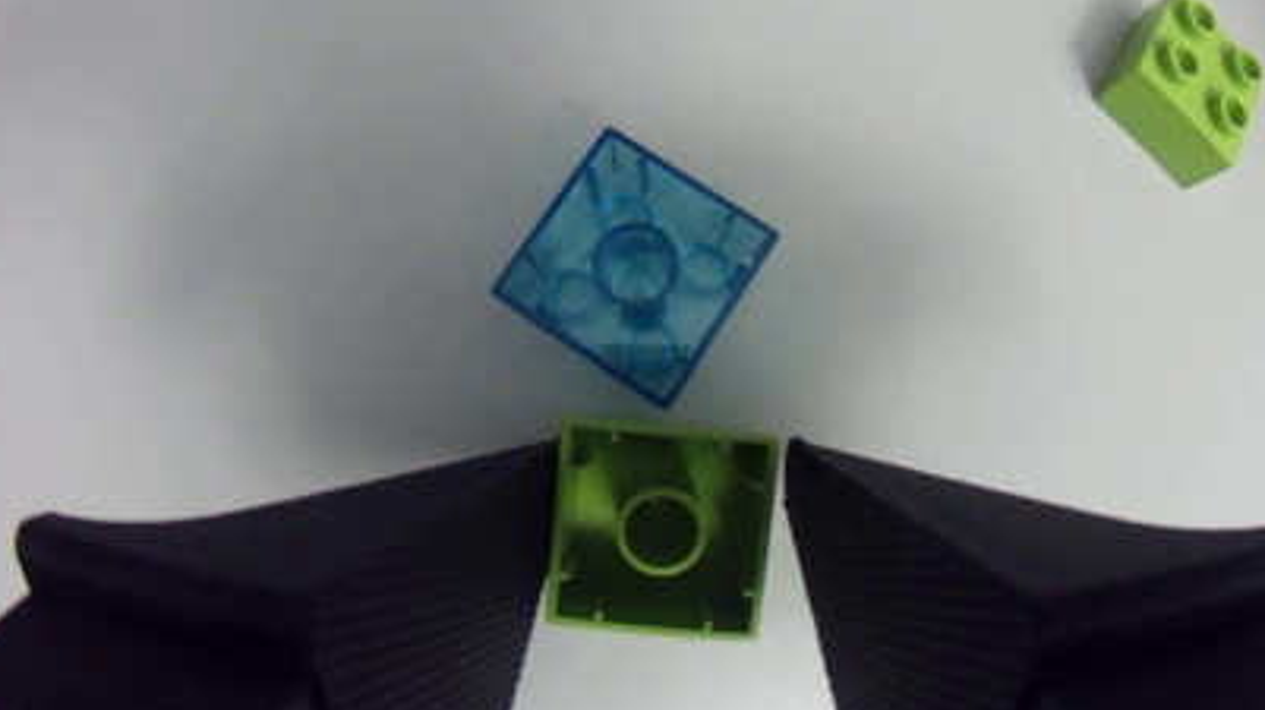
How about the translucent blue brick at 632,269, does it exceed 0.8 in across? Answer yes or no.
Yes
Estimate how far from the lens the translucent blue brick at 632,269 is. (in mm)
Maybe 107 mm.
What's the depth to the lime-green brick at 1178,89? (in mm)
Approximately 120 mm.
